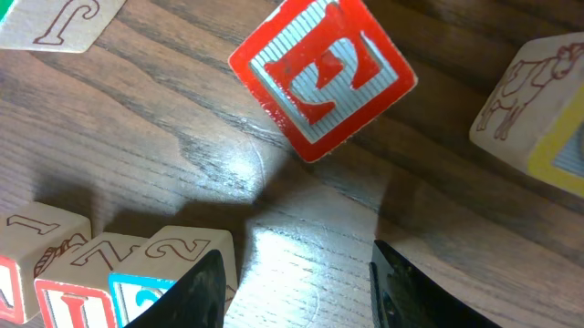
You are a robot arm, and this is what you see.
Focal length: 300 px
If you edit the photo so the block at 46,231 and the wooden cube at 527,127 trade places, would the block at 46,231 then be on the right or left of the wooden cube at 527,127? right
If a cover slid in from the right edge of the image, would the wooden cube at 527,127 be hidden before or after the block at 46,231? before
